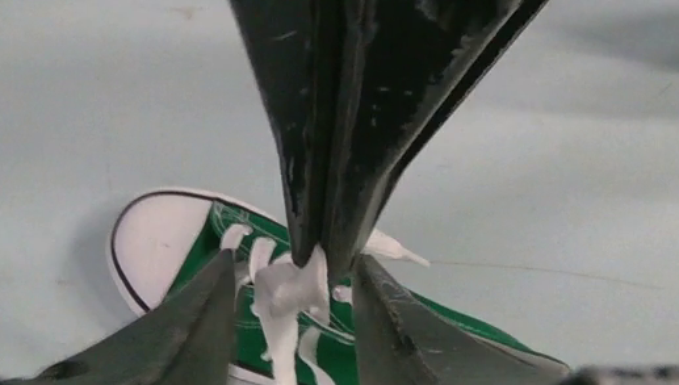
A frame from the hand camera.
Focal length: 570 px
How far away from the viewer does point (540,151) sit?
39.4 cm
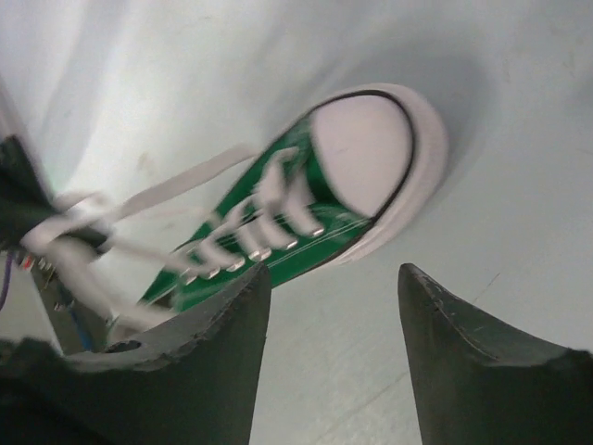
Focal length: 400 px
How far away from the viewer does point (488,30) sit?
19.5 cm
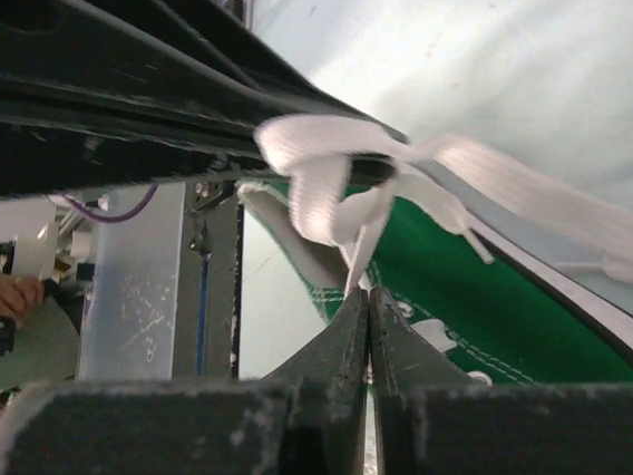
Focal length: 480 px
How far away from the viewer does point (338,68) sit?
31.4 cm
